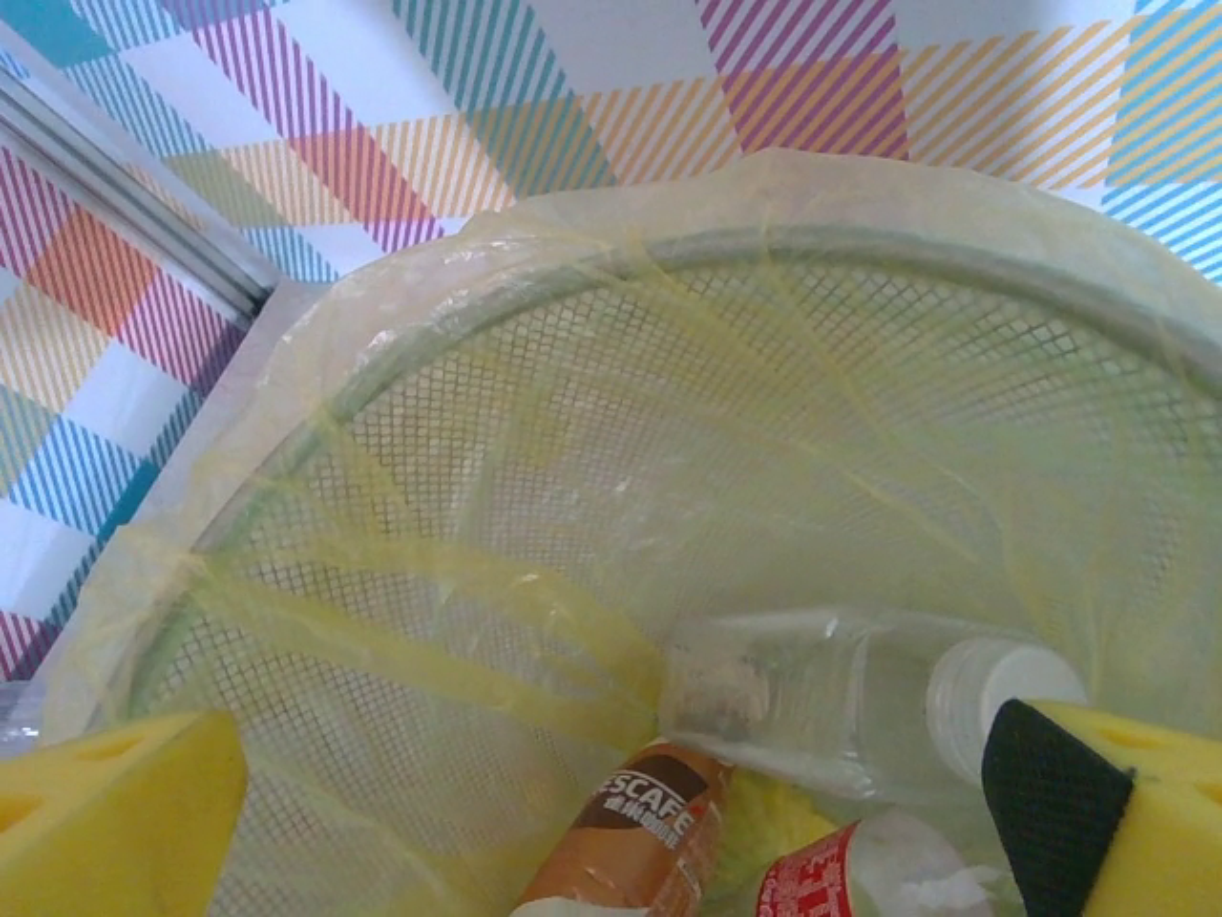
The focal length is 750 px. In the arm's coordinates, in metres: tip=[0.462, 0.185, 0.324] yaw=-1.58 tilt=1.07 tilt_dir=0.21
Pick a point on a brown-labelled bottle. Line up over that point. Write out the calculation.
Brown-labelled bottle: pixel (638, 830)
Going straight down, the gripper lands at: (824, 859)
Offset right in the picture ≈ -0.073 m
Offset up in the picture ≈ 0.015 m
Picture right, in the arm's axes = (cos(yaw), sin(yaw)) = (cos(-1.58), sin(-1.58)) = (-0.009, -1.000)
Picture up, in the arm's axes = (-sin(yaw), cos(yaw)) = (1.000, -0.009)
Move = offset right * picture right + offset up * picture up = -0.073 * (-0.009, -1.000) + 0.015 * (1.000, -0.009) = (0.016, 0.073) m
Target = tip + move = (0.462, 0.185) + (0.016, 0.073) = (0.478, 0.258) m
Distance to move = sqrt(0.016^2 + 0.073^2) = 0.075 m
Lined up to begin with (within 0.02 m)? 0.075 >= 0.02, so no
